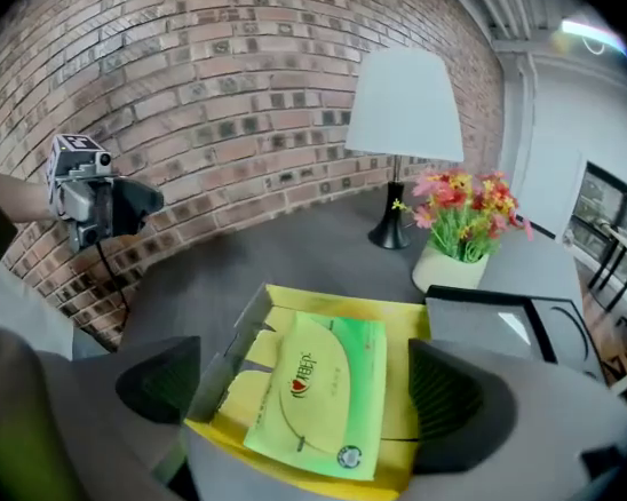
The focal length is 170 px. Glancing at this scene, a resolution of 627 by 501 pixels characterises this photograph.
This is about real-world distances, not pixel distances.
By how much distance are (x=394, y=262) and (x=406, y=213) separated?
0.258 m

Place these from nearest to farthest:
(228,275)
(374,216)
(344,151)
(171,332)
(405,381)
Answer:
(405,381)
(171,332)
(228,275)
(374,216)
(344,151)

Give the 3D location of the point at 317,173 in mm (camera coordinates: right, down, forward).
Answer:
(16, -273, 585)

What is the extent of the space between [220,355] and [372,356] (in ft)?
0.504

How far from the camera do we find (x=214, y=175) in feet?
1.404

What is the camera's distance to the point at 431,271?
0.760ft

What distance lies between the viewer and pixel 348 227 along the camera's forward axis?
47.1 centimetres

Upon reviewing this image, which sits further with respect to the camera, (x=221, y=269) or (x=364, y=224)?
(x=364, y=224)

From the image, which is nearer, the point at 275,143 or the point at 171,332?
the point at 171,332

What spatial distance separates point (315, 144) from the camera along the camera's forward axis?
1.745 ft

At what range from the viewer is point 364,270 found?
1.058 feet

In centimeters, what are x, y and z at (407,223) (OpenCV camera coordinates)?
(26.5, -7.7, 45.5)

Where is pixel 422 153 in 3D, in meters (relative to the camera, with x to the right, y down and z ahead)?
(0.149, -0.132, 0.200)

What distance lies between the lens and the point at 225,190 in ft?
1.523

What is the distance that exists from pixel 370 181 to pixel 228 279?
68.1 centimetres

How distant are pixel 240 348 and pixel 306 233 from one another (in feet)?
1.088

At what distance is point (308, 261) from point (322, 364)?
24.7 cm

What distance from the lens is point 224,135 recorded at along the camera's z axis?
1.285ft

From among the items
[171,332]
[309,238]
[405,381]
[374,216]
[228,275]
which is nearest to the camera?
[405,381]

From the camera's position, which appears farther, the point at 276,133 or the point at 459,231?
the point at 276,133

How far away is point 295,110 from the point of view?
1.473 feet

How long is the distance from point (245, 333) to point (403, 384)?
0.645 ft

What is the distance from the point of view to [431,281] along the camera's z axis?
0.764 ft
